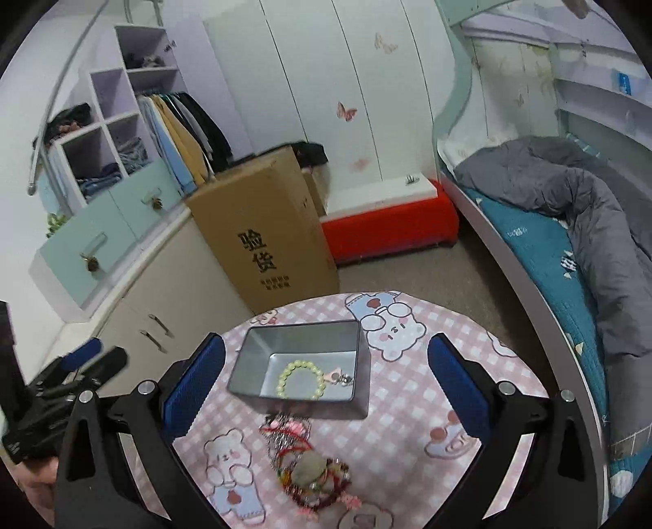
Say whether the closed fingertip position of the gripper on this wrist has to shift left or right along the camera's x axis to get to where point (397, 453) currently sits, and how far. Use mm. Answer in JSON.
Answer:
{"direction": "right", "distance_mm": 71}

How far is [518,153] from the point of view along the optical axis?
93.1 centimetres

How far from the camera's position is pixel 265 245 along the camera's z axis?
104.5 cm

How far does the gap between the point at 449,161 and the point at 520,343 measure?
3.362 feet

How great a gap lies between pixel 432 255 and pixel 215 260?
120.1 centimetres

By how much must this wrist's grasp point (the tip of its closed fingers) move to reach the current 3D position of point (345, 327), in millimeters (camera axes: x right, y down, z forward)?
(22, 33, 145)

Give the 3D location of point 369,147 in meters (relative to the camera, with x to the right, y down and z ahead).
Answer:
(0.274, -0.726, 1.411)

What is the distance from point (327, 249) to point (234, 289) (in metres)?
0.521

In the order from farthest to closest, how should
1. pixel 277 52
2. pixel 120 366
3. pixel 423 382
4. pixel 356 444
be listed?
pixel 277 52, pixel 423 382, pixel 356 444, pixel 120 366

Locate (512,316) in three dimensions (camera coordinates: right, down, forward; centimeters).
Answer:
(87.3, 24.1, 92.1)

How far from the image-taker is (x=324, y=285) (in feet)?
3.883

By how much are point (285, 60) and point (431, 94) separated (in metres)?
0.877

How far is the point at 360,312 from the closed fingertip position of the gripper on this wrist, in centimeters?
23.0

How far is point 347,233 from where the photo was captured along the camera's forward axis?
4.541ft

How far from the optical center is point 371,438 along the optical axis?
0.214 meters

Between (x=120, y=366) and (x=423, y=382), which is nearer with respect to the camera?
(x=120, y=366)

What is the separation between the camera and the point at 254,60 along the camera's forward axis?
1.074m

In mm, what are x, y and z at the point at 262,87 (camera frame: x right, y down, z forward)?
(-373, -1059, 1190)

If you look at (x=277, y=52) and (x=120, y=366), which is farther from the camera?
(x=277, y=52)

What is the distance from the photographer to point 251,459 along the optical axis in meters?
0.222

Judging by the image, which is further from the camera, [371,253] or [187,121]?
[371,253]

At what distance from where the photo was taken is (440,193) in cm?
128.5

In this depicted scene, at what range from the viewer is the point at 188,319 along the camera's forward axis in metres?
0.872

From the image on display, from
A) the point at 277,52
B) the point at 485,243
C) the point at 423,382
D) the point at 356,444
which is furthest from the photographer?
the point at 277,52

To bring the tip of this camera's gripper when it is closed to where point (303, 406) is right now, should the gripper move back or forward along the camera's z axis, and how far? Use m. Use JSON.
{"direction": "forward", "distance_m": 0.091}

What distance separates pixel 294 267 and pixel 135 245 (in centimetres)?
69.7

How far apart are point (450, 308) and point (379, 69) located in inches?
53.73
